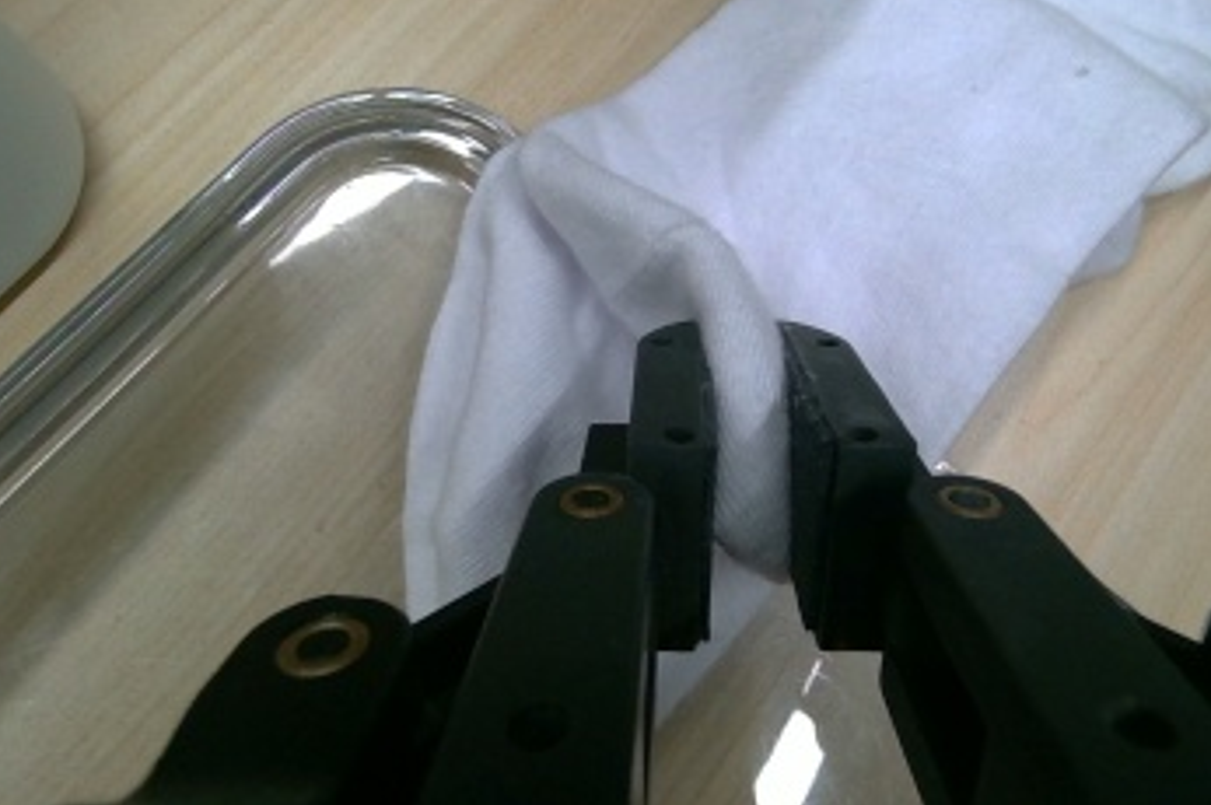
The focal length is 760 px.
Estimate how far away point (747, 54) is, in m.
0.133
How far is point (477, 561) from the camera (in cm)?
9.5
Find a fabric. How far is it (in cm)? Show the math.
Pixel: (880, 162)
Edges: (663, 64), (944, 448)
Apparent size = sqrt((944 - 663)^2 + (448 - 64)^2) = 476 px
Actual size ≈ 8.3 cm
Depth = focal length * actual size / apparent size = 760 * 8.3 / 476 = 13.3 cm
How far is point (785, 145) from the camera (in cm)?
12.1
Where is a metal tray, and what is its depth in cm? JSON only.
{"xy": [173, 460], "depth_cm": 12.0}
